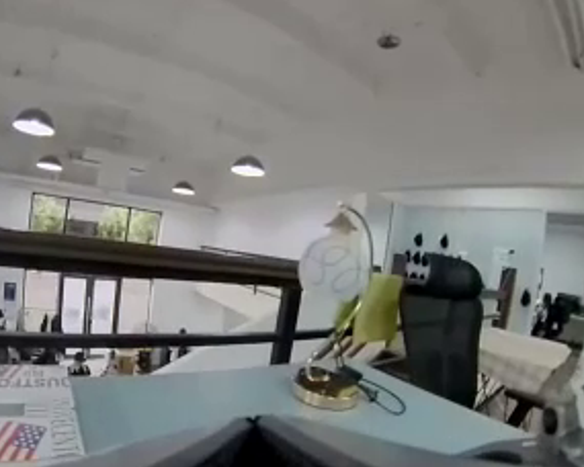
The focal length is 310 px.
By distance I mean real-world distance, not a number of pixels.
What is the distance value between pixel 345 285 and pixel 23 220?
6.504 meters

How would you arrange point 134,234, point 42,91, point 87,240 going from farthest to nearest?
1. point 134,234
2. point 42,91
3. point 87,240

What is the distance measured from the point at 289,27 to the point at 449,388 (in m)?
3.510

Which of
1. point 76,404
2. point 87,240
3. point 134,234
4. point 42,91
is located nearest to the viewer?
point 76,404

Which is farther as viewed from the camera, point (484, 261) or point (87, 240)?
point (484, 261)

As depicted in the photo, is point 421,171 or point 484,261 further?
point 484,261

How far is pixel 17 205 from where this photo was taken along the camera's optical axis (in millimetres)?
4439

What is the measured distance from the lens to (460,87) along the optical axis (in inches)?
138.94

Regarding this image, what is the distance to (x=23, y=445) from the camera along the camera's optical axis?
204mm

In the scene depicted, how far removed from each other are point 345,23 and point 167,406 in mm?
3639

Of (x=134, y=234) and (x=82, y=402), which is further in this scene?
(x=134, y=234)

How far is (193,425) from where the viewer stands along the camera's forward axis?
1.308 ft

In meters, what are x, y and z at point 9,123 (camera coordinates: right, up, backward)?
(-5.017, 2.203, -4.108)

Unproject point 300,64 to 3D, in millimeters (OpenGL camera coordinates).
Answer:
(145, 2095, -3644)

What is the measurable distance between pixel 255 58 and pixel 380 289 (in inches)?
136.25

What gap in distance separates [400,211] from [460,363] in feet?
15.013

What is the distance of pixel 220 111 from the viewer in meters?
4.658

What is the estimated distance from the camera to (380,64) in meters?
3.515

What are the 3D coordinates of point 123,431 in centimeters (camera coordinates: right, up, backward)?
(-22.9, -27.6, -33.4)

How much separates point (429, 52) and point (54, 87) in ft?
16.303

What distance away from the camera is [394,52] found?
3.261m

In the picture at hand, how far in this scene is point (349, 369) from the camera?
663 mm

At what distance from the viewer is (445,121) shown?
3675 millimetres
